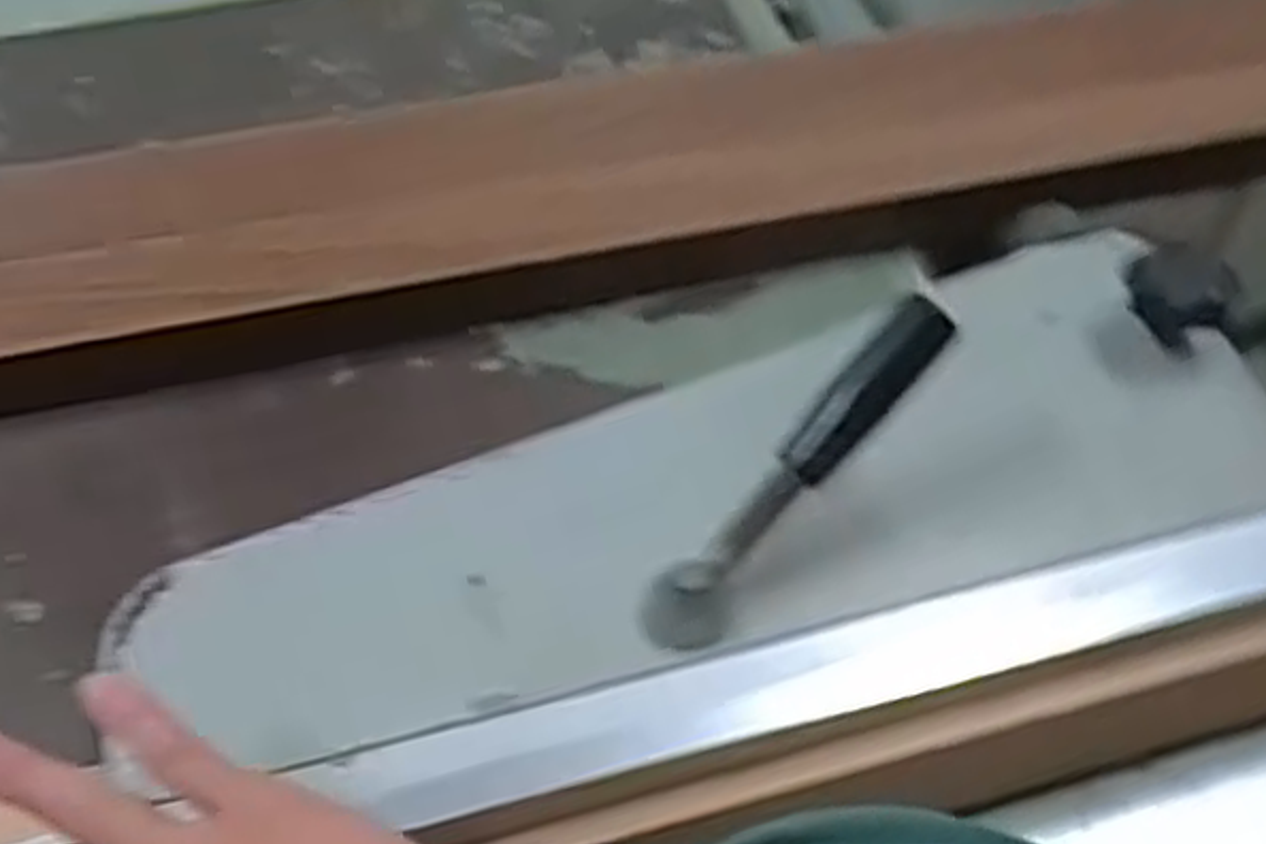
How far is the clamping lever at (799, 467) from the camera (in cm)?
50.7
